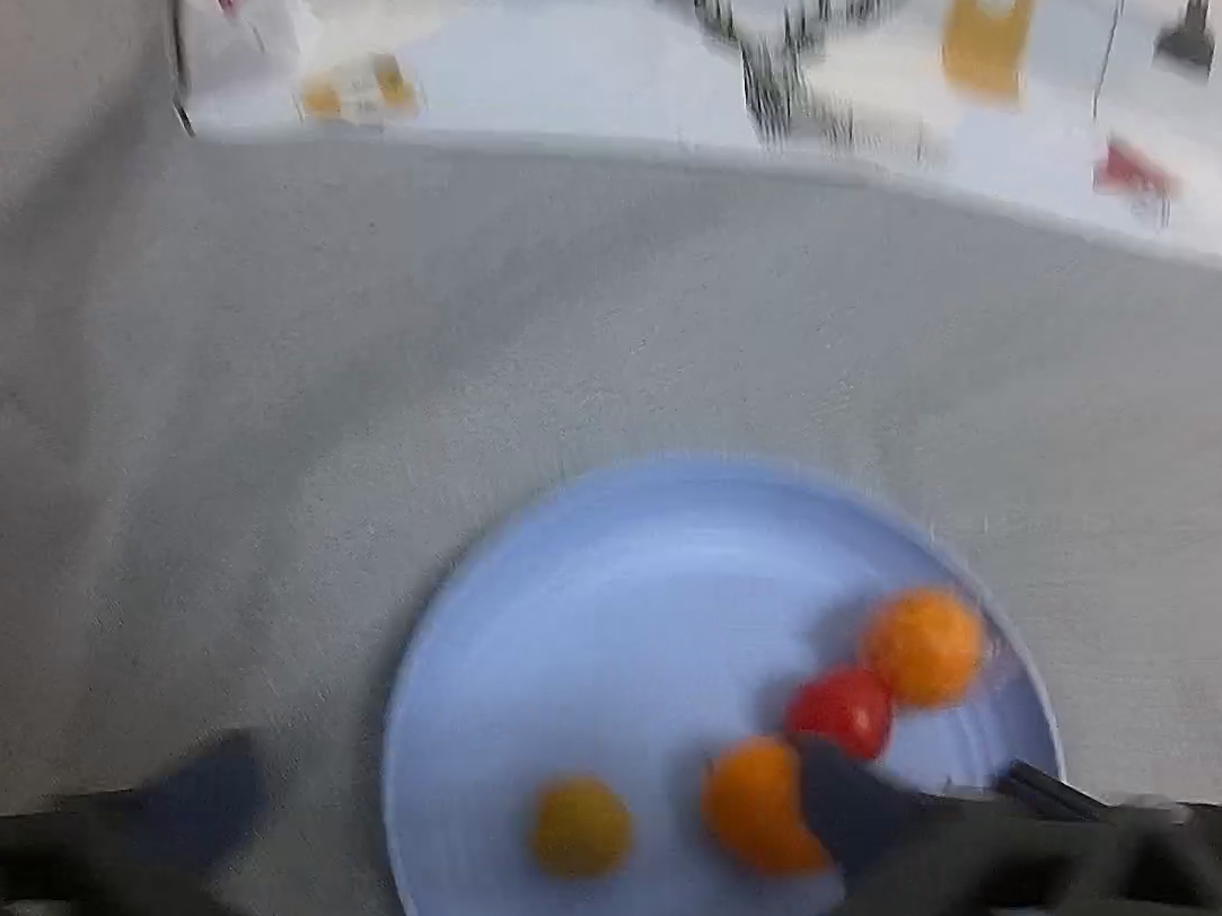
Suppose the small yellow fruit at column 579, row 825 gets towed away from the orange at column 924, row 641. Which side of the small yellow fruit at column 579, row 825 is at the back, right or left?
Right
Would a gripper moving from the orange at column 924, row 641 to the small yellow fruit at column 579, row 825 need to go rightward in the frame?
No
